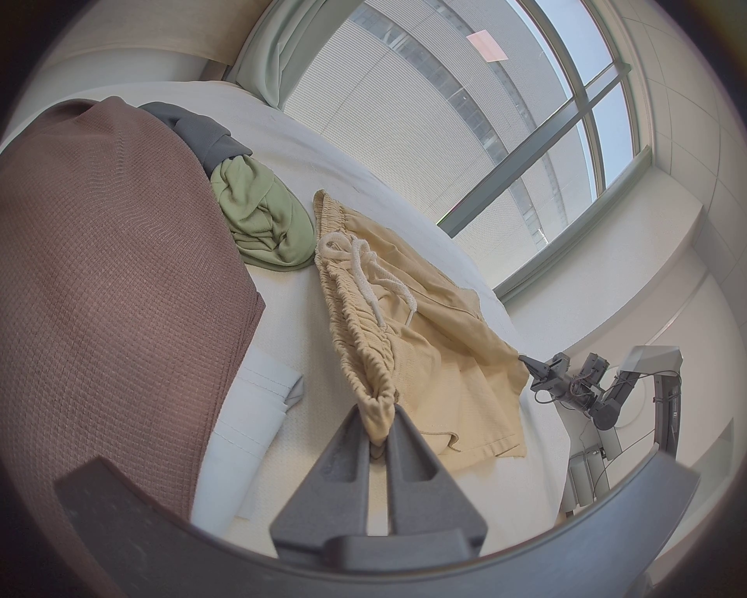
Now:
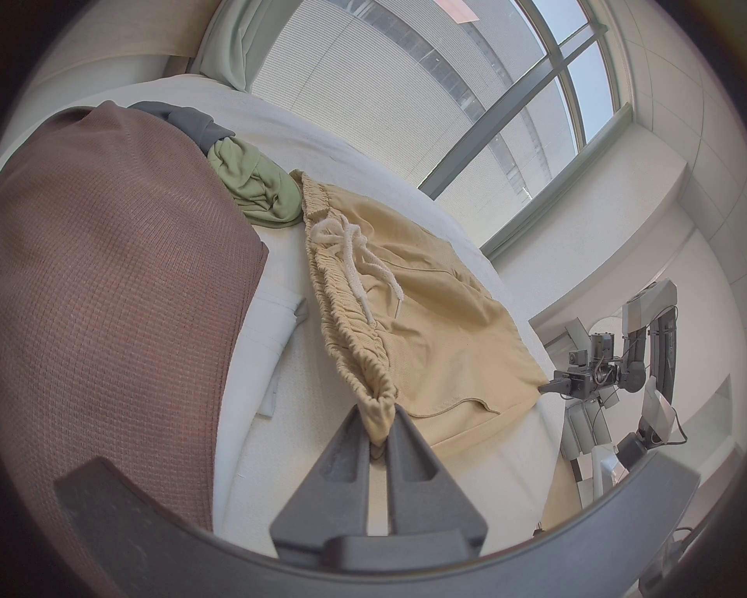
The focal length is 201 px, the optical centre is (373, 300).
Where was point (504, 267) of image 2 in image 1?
[516, 311]
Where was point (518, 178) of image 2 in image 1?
[534, 219]
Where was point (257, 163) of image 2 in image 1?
[268, 191]
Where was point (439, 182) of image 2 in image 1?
[459, 221]
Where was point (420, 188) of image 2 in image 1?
[439, 225]
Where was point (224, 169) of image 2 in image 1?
[227, 195]
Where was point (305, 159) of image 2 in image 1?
[327, 187]
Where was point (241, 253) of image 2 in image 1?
[227, 315]
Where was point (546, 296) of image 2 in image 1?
[555, 342]
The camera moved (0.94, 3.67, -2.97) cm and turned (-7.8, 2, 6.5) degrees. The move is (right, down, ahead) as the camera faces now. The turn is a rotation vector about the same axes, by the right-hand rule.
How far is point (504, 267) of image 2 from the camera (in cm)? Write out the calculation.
Same point in image 1: (516, 311)
Lens distortion: too large to triangulate
Depth by eye: about 179.8 cm
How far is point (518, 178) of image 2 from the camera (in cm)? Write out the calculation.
Same point in image 1: (534, 219)
Lens distortion: too large to triangulate
Depth by eye: about 131.6 cm
